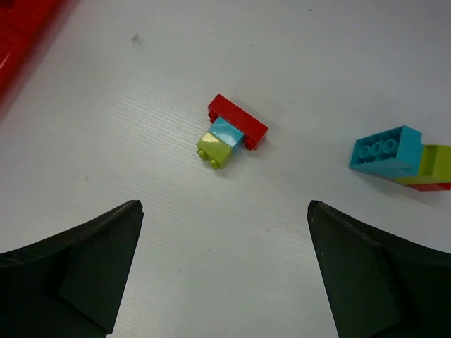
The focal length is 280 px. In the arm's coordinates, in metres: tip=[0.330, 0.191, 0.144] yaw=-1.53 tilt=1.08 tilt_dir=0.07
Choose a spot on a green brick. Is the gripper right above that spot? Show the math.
Green brick: at (434, 172)
Spot straight below the gripper: (231, 218)
Gap right in the picture ≈ 0.178 m
Gap up in the picture ≈ 0.037 m
Picture right, in the arm's axes = (cos(yaw), sin(yaw)) = (cos(-1.53), sin(-1.53)) = (0.041, -0.999)
Picture up, in the arm's axes = (-sin(yaw), cos(yaw)) = (0.999, 0.041)
Move = gap right × picture right + gap up × picture up = 0.178 × (0.041, -0.999) + 0.037 × (0.999, 0.041) = (0.044, -0.176) m
New position = tip + move = (0.330, 0.191) + (0.044, -0.176) = (0.374, 0.015) m
Distance to move = √(0.044² + (-0.176)²) = 0.181 m
Lined up (within 0.02 m)? 0.181 ≥ 0.02, so no
